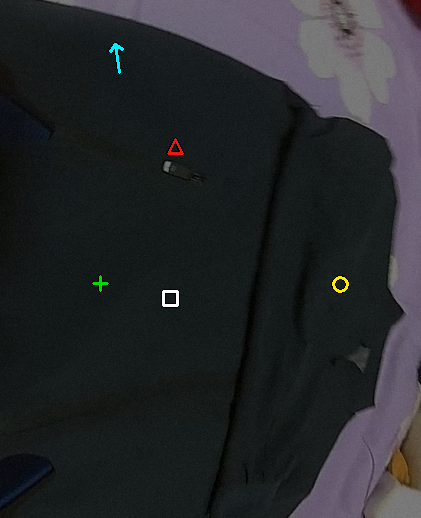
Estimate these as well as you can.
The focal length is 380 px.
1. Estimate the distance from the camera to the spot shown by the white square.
0.270m.
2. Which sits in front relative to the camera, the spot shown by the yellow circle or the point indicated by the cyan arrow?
The point indicated by the cyan arrow.
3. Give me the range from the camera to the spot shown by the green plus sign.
0.229m.
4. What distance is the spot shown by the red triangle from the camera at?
0.250m.
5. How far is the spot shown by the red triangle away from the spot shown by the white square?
0.107m.
